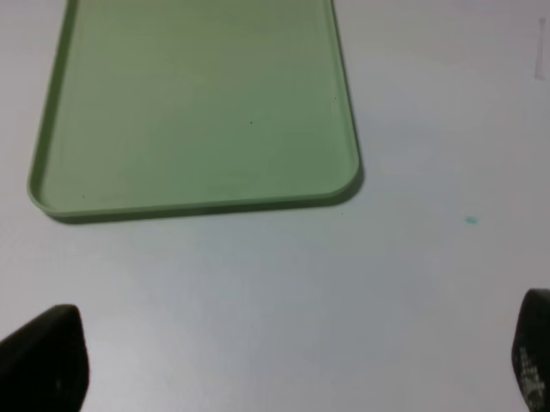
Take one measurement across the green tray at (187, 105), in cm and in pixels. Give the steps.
True span ≈ 27.4 cm
Opposite edges: (45, 109), (349, 109)
Span in the image = 349 - 45 = 304 px
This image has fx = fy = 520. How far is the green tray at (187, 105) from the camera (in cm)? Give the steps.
Distance = focal length · true span / span in the image = 520 · 27.4 / 304 = 46.9 cm
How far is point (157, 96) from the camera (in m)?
0.48
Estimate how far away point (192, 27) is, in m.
0.53
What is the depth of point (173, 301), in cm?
38.2
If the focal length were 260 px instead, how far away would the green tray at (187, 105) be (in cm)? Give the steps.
Distance = focal length · true span / span in the image = 260 · 27.4 / 304 = 23.4 cm
